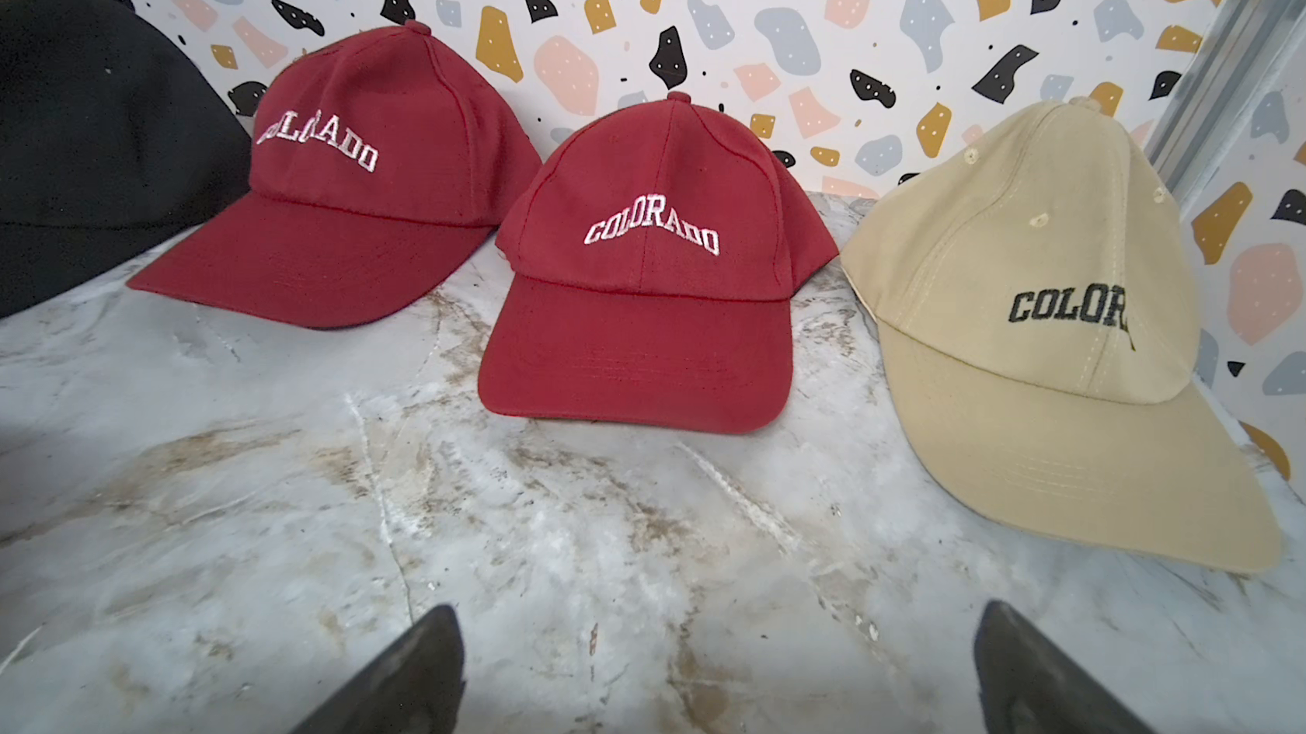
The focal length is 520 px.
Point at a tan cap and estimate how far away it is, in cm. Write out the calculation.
Pixel: (1055, 415)
Endpoints: (976, 145), (1126, 549)
Apparent span = √((1126 − 976)² + (549 − 145)²) = 431 px
Real span ≈ 20.6 cm
Distance = focal length × real span ÷ apparent span = 520 × 20.6 ÷ 431 = 24.9 cm
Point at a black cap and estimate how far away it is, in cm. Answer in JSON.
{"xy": [118, 147], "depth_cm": 31.2}
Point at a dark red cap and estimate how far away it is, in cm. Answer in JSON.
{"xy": [662, 237], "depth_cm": 28.1}
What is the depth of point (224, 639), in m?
0.17
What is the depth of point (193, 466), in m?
0.21
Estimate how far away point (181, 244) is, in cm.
29.4
